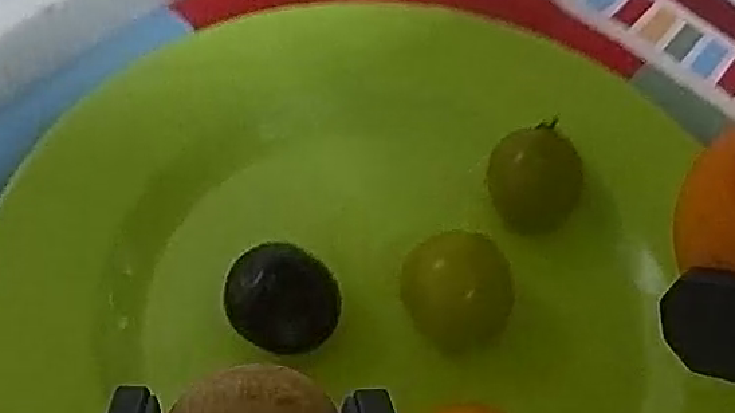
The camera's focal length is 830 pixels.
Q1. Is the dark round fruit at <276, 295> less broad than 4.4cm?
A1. Yep

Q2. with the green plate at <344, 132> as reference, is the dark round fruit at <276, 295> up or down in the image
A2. Down

